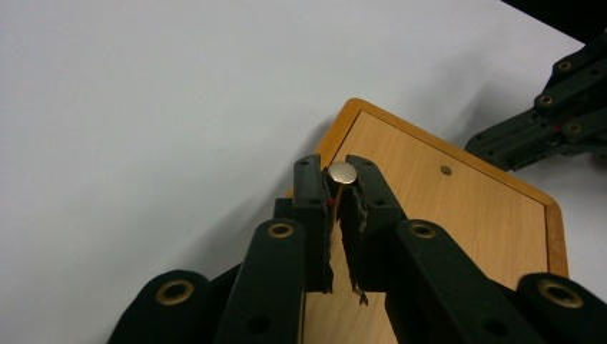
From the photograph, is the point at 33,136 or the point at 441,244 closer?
the point at 441,244

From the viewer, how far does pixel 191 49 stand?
0.640 feet

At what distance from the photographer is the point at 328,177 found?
93 millimetres

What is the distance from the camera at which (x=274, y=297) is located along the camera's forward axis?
52mm

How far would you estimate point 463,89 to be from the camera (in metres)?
0.238

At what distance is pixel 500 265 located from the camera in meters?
0.113

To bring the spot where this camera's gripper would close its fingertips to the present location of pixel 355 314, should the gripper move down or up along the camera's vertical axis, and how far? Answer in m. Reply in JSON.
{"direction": "down", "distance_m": 0.041}

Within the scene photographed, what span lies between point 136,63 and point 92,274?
0.121 meters

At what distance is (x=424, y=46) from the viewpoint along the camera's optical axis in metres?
0.263

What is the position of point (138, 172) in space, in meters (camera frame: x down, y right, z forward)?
(0.000, -0.074, 0.139)

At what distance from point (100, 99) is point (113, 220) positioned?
71 millimetres

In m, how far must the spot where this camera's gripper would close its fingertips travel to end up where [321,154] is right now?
0.022

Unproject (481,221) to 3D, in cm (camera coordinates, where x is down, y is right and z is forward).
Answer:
(2.0, 7.4, 12.8)

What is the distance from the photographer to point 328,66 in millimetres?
217

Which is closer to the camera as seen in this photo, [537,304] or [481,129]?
[537,304]

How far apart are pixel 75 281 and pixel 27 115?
87 millimetres

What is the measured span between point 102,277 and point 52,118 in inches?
3.34

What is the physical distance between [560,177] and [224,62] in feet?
0.757

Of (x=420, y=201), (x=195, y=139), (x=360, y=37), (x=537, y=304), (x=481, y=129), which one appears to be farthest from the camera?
(x=360, y=37)

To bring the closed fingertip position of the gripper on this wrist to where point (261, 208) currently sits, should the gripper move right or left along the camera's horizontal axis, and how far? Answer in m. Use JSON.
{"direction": "left", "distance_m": 0.029}

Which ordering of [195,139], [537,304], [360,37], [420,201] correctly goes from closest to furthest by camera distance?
[537,304]
[420,201]
[195,139]
[360,37]

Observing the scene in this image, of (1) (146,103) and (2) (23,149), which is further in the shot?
(1) (146,103)

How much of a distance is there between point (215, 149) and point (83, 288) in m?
0.078

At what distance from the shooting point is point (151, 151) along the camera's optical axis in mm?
147

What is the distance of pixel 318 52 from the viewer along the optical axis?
0.224 metres

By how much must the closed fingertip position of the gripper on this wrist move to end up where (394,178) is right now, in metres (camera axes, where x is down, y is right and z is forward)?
(0.001, 0.029, 0.021)

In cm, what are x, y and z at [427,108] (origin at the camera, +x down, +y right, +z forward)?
(-4.4, 8.5, 21.4)
